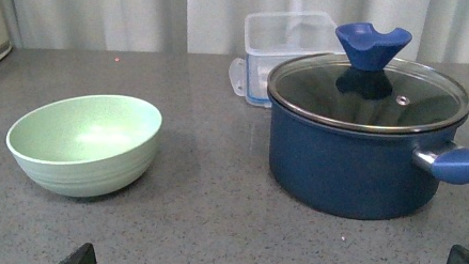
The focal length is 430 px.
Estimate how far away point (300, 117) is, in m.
0.336
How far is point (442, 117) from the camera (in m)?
0.329
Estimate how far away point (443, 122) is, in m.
0.320
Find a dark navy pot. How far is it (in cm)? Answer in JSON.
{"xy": [366, 139], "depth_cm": 31.7}
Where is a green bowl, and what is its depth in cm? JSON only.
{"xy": [86, 144], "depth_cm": 44.2}
